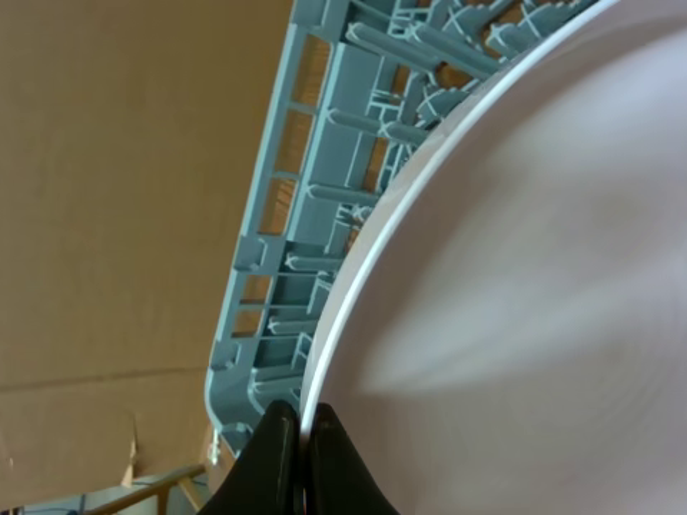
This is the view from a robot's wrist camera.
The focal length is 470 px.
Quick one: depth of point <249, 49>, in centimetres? Roughly 43.8 cm.
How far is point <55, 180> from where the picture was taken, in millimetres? 366 mm, roughly.
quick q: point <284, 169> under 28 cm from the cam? no
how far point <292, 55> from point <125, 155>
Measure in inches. About 7.0 in apart.
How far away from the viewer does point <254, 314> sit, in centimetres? Point <254, 314> sits about 40.0 cm away.
